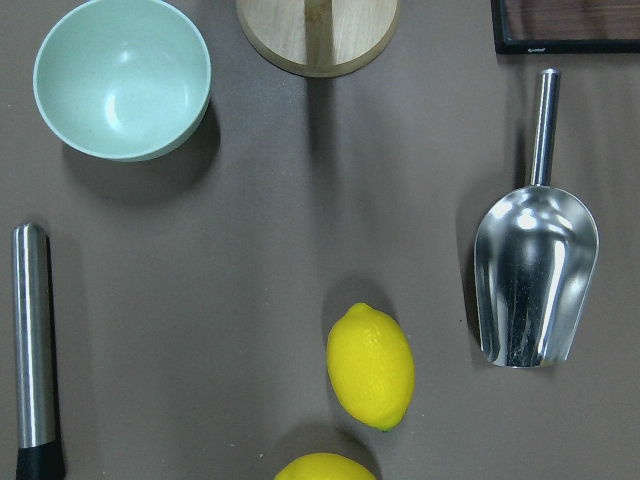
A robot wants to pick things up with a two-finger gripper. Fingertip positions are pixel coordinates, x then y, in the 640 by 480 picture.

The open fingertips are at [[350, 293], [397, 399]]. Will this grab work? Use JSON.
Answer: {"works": false, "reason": "finger_hits_object"}

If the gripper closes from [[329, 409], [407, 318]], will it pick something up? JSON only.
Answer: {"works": true}

